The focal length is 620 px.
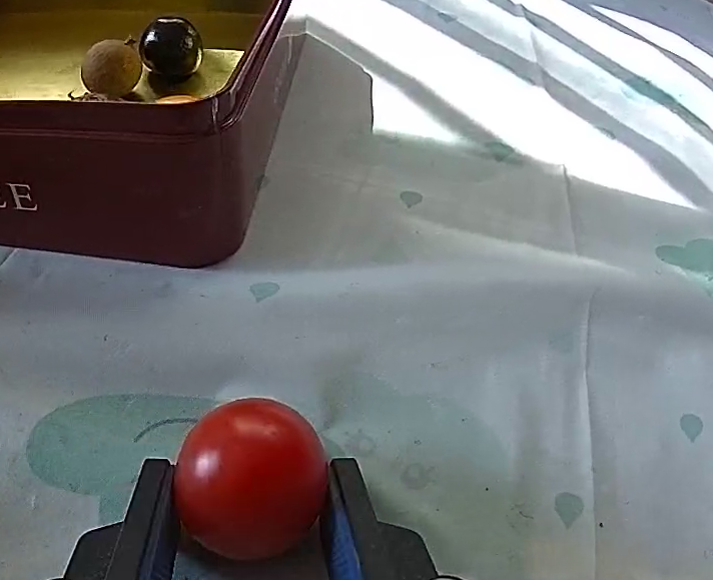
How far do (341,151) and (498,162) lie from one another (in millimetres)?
58

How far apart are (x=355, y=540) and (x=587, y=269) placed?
0.130 meters

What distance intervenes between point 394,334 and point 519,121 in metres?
0.131

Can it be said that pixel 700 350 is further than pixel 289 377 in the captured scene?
Yes

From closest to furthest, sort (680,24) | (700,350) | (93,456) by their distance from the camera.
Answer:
(93,456) → (700,350) → (680,24)

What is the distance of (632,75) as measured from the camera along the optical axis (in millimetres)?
303

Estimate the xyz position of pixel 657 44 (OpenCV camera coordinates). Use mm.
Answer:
(203, -160, 349)

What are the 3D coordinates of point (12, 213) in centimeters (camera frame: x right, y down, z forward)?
(-9.7, -2.3, 15.6)

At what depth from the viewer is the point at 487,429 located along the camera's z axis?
0.474ft

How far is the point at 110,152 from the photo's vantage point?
0.141 metres

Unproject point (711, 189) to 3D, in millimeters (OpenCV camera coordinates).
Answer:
(157, -45, 236)

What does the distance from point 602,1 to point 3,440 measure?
0.446 metres

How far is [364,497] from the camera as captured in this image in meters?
0.104

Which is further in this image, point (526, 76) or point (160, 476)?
point (526, 76)

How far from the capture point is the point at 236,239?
17.3cm

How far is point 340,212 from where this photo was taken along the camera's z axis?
0.628 ft

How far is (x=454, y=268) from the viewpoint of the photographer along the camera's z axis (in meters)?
0.180

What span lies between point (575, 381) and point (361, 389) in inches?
2.32

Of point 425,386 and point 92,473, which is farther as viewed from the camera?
point 425,386

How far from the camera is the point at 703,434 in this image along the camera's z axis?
151 millimetres

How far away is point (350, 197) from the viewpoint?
0.197m

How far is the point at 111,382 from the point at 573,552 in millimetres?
116

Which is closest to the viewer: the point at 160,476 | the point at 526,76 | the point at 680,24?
the point at 160,476
